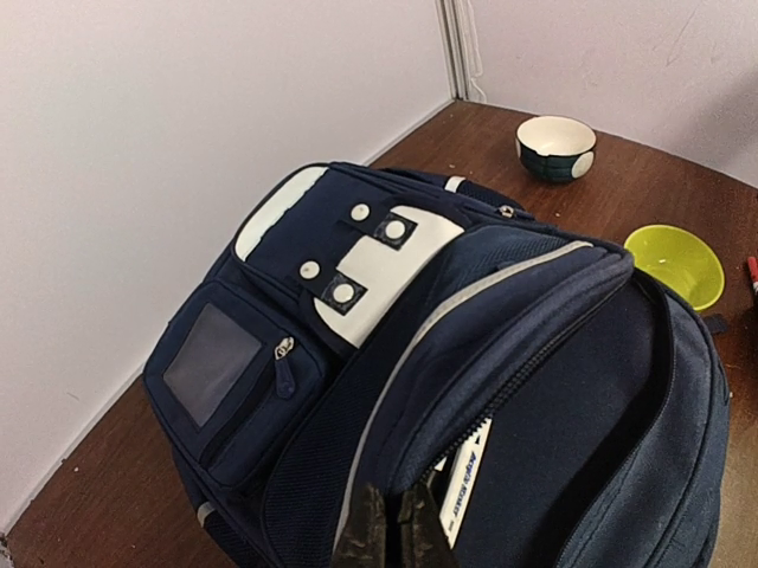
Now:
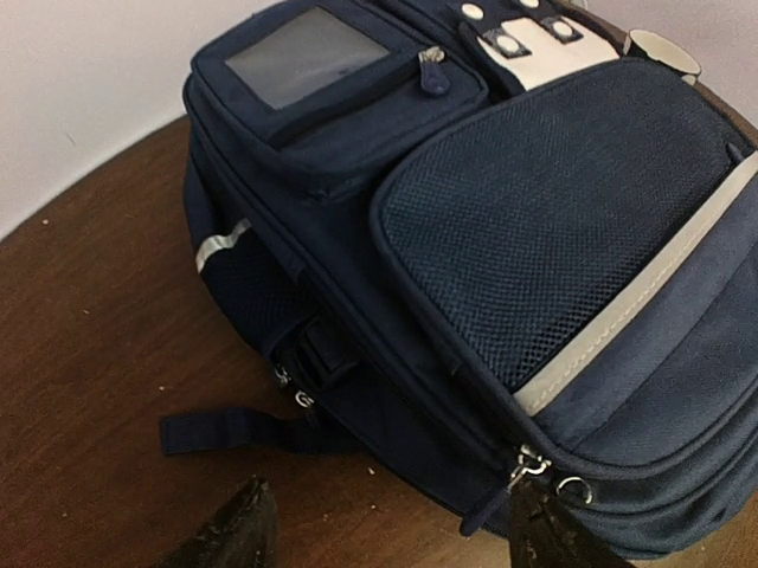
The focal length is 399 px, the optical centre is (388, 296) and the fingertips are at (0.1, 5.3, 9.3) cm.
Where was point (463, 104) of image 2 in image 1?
[308, 397]
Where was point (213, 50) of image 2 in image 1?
[153, 366]
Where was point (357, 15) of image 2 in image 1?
[234, 306]
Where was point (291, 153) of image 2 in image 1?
[214, 471]
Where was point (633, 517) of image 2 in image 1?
out of view
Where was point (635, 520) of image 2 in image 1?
out of view
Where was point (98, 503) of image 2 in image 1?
out of view
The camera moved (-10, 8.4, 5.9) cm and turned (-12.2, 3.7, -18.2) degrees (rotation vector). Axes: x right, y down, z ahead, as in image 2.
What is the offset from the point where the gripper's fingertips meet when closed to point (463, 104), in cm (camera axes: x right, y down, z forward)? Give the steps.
Same point in image 1: (308, 397)
Lens distortion: noticeable, but triangulation still works here
Corrected for the turn = (308, 397) rotated by (12.2, -3.7, 18.2) degrees = (269, 279)
Disparity in x = 269 − 463 = -194 px
Pixels from centre = 269 − 388 = -119 px
Depth = (focal length × move right − pixels from centre × move ahead) ÷ disparity = (399 × (-10) − (-119) × 5.9) ÷ (-194) = (-3990 − (-702.1)) ÷ (-194) = -3287.9 ÷ (-194) = 16.9 cm
Right of the camera ≈ 3.5 cm
Down from the camera ≈ -8.9 cm
Offset = (right, down, depth) − fingertips = (3.5, -8.9, 16.9) − (0.1, 5.3, 9.3) = (3.4, -14.2, 7.6) cm
Between the fingers? no
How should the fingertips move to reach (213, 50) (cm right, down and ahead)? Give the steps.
Same point in image 1: (153, 366)
Lens distortion: too large to triangulate
Depth by eye ≈ 19.8 cm
Right of the camera ≈ -10.8 cm
Down from the camera ≈ -15.2 cm
Offset = (right, down, depth) − fingertips = (-10.8, -15.2, 19.8) − (0.1, 5.3, 9.3) = (-10.9, -20.5, 10.5) cm
Between the fingers? no
